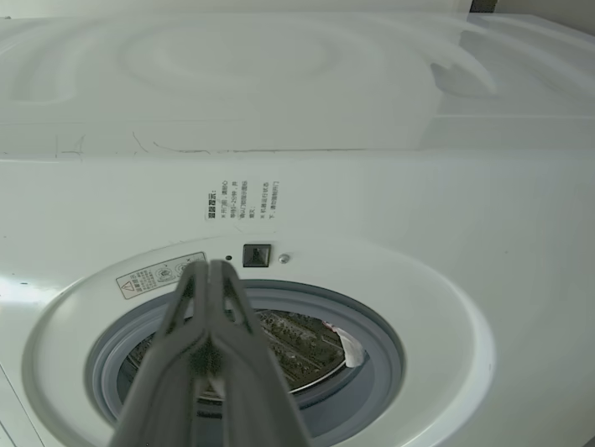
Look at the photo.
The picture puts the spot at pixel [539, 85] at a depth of four hundred thirty-seven millimetres.
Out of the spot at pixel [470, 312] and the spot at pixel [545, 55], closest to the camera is the spot at pixel [470, 312].
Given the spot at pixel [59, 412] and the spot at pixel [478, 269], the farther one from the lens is the spot at pixel [59, 412].
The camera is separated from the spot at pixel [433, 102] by three hundred seventy millimetres.
